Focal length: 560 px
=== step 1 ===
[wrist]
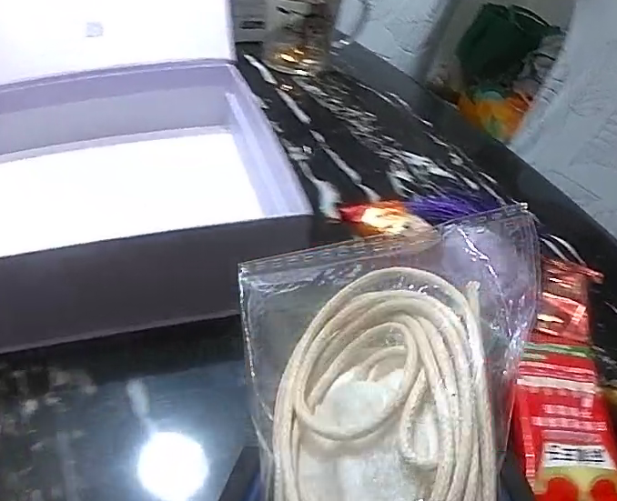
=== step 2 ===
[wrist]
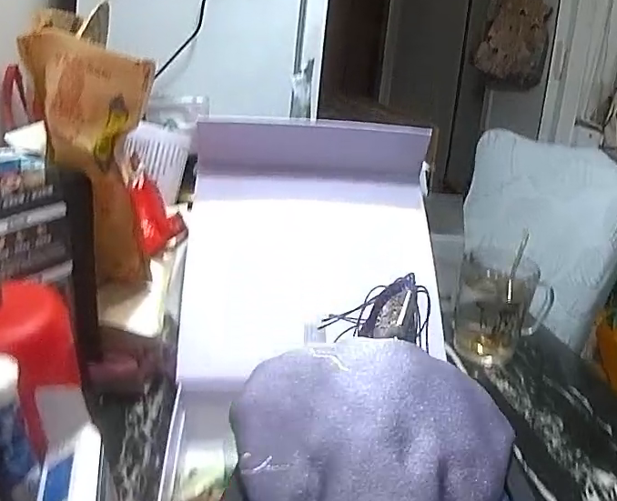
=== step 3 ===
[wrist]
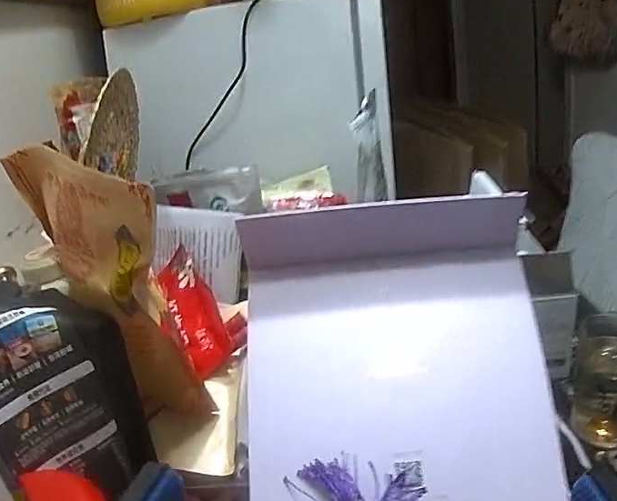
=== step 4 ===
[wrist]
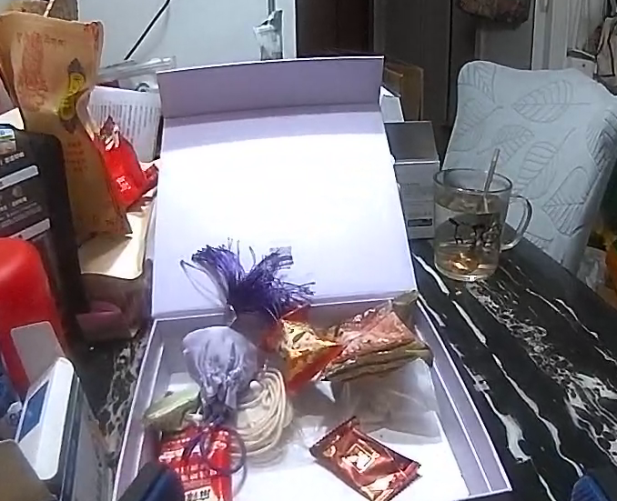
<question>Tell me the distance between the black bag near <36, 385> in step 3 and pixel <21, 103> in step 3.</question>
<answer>22.4 inches</answer>
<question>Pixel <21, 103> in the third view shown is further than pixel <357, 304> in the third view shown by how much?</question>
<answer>12.2 inches</answer>
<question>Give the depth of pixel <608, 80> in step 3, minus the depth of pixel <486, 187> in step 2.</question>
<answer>35.3 inches</answer>
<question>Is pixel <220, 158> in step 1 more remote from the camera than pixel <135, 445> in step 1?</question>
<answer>yep</answer>
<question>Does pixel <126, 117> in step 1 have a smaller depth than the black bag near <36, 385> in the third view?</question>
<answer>nope</answer>
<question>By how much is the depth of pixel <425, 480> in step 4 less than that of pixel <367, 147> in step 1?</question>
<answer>4.5 inches</answer>
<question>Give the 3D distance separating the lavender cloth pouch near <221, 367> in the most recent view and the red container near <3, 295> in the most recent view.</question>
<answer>6.5 inches</answer>
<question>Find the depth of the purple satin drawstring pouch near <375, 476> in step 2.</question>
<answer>3.6 inches</answer>
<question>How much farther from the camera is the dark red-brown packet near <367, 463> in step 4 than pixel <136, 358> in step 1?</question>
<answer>3.5 inches</answer>
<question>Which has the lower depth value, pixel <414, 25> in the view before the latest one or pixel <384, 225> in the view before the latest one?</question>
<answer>pixel <384, 225> in the view before the latest one</answer>
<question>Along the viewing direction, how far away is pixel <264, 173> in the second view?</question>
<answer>21.4 inches</answer>
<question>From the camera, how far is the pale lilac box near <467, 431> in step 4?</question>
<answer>13.3 inches</answer>
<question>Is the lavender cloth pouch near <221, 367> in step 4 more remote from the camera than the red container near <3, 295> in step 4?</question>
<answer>yep</answer>
